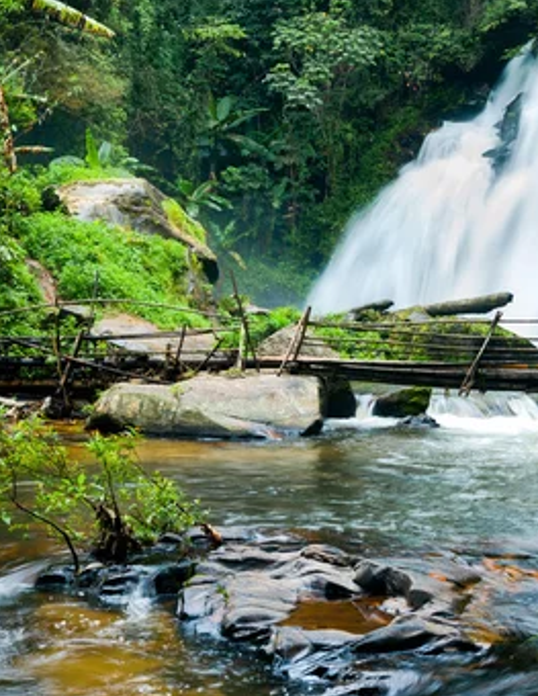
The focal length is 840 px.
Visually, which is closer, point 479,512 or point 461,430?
point 479,512

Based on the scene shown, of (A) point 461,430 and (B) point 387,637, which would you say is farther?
(A) point 461,430

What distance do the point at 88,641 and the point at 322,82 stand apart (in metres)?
22.7

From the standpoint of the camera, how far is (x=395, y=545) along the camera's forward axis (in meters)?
5.71

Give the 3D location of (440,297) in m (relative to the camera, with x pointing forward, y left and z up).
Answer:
(20.67, -4.30, 1.26)

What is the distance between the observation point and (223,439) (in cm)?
997

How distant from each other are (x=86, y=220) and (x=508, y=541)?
13.7 meters

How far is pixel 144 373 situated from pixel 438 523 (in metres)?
6.33

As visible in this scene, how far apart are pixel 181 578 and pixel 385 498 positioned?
9.45ft

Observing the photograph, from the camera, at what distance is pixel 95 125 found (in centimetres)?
2224

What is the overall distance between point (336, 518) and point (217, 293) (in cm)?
1956

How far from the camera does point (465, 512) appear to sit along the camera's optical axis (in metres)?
6.75

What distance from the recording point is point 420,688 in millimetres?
3539

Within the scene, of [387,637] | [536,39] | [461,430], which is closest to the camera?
[387,637]

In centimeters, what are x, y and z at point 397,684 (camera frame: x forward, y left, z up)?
(356, -55, -141)

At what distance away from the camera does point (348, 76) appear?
2485 centimetres

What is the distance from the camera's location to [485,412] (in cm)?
1306

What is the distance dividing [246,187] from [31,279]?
12.5 m

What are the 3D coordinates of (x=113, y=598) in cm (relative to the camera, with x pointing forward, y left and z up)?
(461, 83, -134)

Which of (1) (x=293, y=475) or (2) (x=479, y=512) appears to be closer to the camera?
(2) (x=479, y=512)

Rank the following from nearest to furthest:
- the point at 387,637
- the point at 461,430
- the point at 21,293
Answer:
the point at 387,637
the point at 461,430
the point at 21,293

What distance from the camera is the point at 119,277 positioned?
52.4 feet

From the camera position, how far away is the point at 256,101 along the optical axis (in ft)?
87.5
